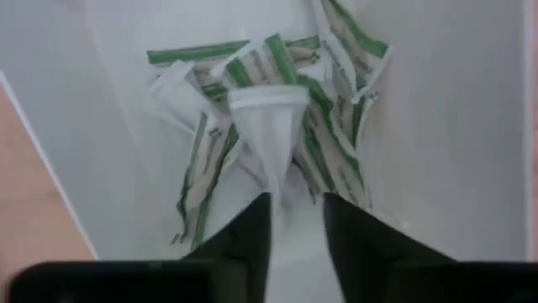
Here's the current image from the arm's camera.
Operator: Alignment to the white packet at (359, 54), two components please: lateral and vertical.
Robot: 2.9 centimeters right / 5.6 centimeters up
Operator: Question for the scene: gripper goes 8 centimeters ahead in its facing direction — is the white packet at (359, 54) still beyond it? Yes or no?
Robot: no
